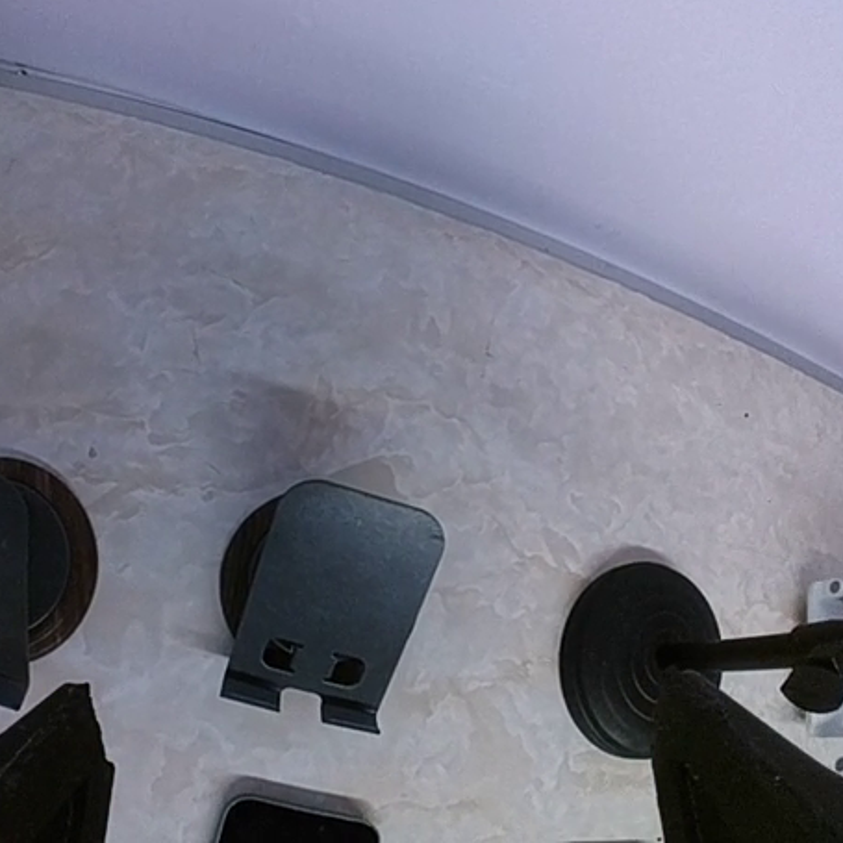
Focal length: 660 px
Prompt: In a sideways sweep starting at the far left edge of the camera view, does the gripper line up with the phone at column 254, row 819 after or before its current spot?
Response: Before

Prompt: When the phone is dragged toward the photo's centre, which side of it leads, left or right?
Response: Right

